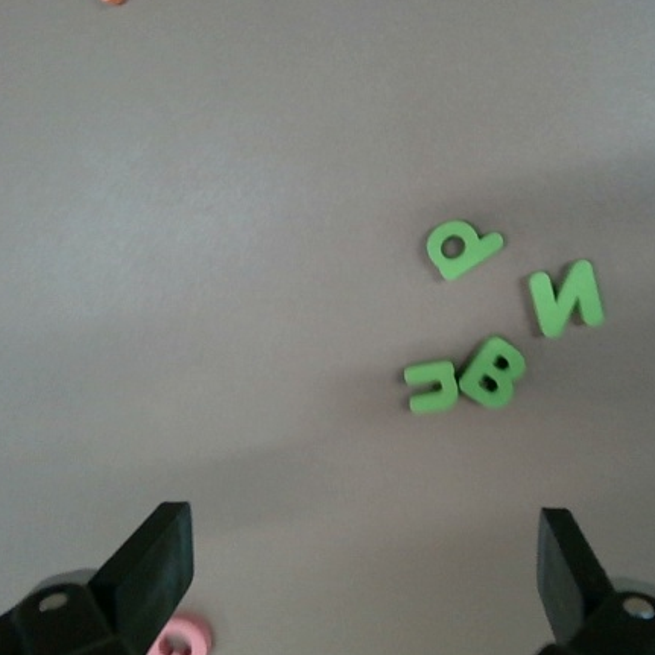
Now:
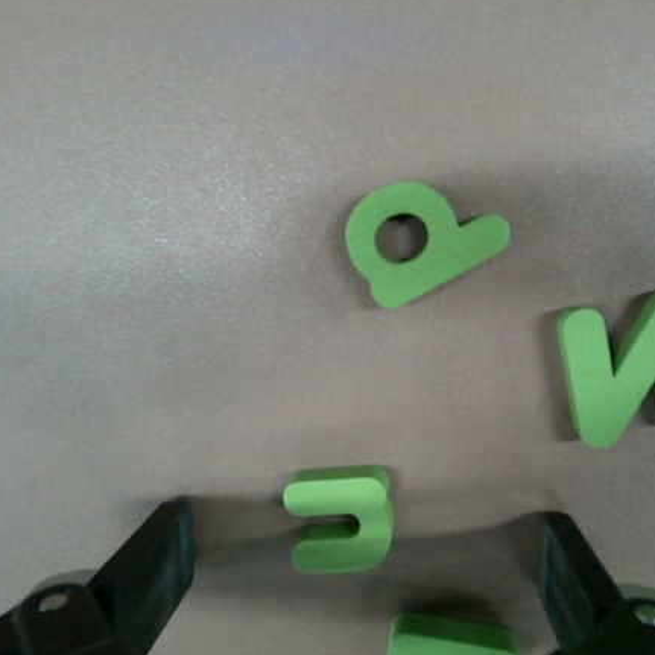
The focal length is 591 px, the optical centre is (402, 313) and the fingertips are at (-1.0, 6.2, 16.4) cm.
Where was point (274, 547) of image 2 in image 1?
[394, 405]
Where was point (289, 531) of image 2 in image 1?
[404, 395]
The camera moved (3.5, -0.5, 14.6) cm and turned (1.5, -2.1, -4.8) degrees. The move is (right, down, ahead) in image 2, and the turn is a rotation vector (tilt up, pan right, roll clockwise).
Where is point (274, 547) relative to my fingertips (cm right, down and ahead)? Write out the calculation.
Same point in image 1: (394, 405)
Lens distortion: small
Corrected for the turn = (394, 405) rotated by (-1.5, 2.1, 4.8) degrees = (407, 421)
Disparity in x = 407 − 274 = 133 px
Pixels from centre = 407 − 402 = 5 px
Depth = (focal length × move right − pixels from centre × move ahead) ÷ disparity = (591 × 3.5 − 5 × 14.6) ÷ 133 = (2068.5 − 73) ÷ 133 = 1995.5 ÷ 133 = 15.0 cm
Right of the camera = (x − centre x) × depth ÷ focal length = (274 − 402) × 15.0 ÷ 591 = -3.2 cm
Down from the camera = (y − centre y) × depth ÷ focal length = (547 − 313) × 15.0 ÷ 591 = 5.9 cm
Offset = (right, down, depth) − fingertips = (-3.2, 5.9, 15.0) − (-1.0, 6.2, 16.4) = (-2.2, -0.3, -1.4) cm
Would the fingertips close on that exact spot? maybe
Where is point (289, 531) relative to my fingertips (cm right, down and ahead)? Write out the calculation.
Same point in image 1: (404, 395)
Lens distortion: small
Corrected for the turn = (404, 395) rotated by (-1.5, 2.1, 4.8) degrees = (418, 412)
Disparity in x = 418 − 289 = 129 px
Pixels from centre = 418 − 402 = 16 px
Depth = (focal length × move right − pixels from centre × move ahead) ÷ disparity = (591 × 3.5 − 16 × 14.6) ÷ 129 = (2068.5 − 233.6) ÷ 129 = 1834.9 ÷ 129 = 14.2 cm
Right of the camera = (x − centre x) × depth ÷ focal length = (289 − 402) × 14.2 ÷ 591 = -2.7 cm
Down from the camera = (y − centre y) × depth ÷ focal length = (531 − 313) × 14.2 ÷ 591 = 5.2 cm
Offset = (right, down, depth) − fingertips = (-2.7, 5.2, 14.2) − (-1.0, 6.2, 16.4) = (-1.7, -1.0, -2.2) cm
Would the fingertips close on that exact spot? maybe
